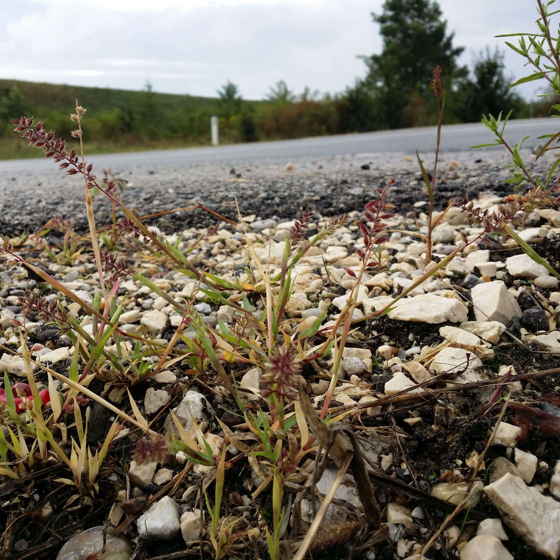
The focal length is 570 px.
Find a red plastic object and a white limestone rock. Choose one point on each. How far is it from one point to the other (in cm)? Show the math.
Red plastic object: pixel (18, 400), depth ≈ 20.7 cm
White limestone rock: pixel (421, 308), depth ≈ 24.0 cm
Difference in the image plane ≈ 16.0 cm
Depth difference = 24.0 − 20.7 = 3.3 cm
Distance = √(difference in the image plane² + depth difference²) = √(16.0² + 3.3²) = 16.3 cm
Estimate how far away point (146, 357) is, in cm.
23.1
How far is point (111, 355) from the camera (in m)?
0.213
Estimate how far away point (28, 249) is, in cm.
37.5
